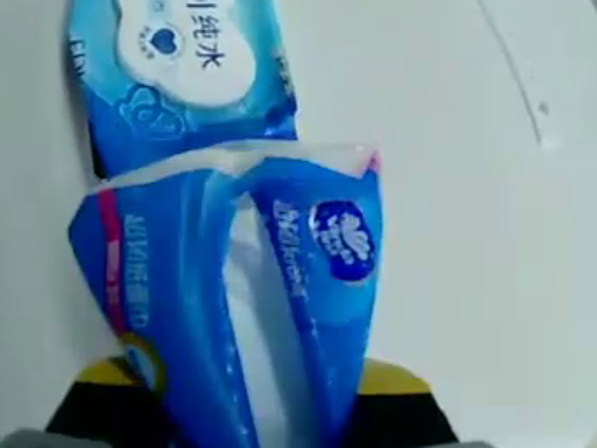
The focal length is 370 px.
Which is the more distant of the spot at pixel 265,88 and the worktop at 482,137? The worktop at 482,137
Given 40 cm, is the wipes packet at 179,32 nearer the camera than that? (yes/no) Yes
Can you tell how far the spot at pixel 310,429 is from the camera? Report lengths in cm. 7.4 cm
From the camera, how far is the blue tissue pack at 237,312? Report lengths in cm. 7.8 cm
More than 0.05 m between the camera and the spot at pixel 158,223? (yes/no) Yes
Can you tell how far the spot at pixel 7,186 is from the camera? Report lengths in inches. 6.1 in
